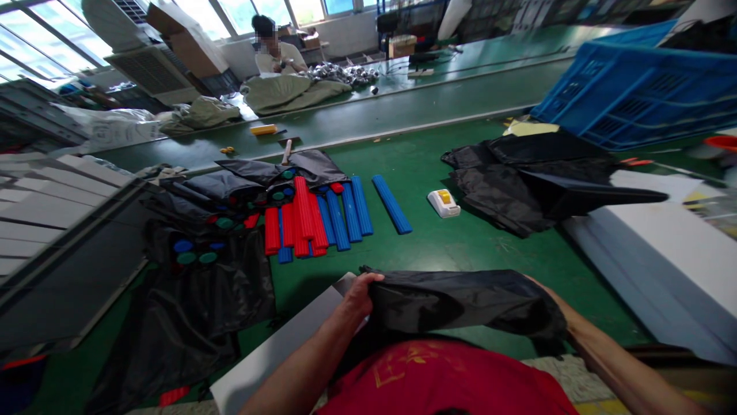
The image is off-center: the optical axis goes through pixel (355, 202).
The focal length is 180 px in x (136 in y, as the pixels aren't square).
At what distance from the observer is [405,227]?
532mm

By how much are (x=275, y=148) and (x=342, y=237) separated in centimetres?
85.3

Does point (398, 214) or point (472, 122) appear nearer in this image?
point (398, 214)

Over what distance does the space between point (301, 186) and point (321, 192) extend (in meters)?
0.076

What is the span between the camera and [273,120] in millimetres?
1288

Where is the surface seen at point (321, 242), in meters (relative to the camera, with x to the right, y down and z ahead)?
(-0.097, 0.152, 0.504)

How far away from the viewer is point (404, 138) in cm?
85.9

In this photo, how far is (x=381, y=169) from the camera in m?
0.747

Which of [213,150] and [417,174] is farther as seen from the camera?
[213,150]

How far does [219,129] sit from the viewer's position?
1.398 meters

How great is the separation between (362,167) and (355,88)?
127.1cm

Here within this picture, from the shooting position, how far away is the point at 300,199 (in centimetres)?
57.9

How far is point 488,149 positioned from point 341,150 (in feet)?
2.064

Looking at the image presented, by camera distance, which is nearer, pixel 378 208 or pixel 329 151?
pixel 378 208

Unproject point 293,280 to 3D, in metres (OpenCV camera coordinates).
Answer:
(-0.179, 0.297, 0.506)

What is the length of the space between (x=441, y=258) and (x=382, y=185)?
35.5 centimetres

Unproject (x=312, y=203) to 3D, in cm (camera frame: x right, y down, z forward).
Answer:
(-14.5, 0.8, 59.0)

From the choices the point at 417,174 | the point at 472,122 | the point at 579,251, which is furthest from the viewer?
the point at 472,122

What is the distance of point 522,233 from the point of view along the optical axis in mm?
484

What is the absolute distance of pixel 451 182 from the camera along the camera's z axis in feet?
2.011

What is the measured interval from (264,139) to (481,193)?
122.3 centimetres

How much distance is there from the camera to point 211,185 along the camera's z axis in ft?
1.976

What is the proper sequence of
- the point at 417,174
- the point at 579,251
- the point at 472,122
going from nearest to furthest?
the point at 579,251
the point at 417,174
the point at 472,122
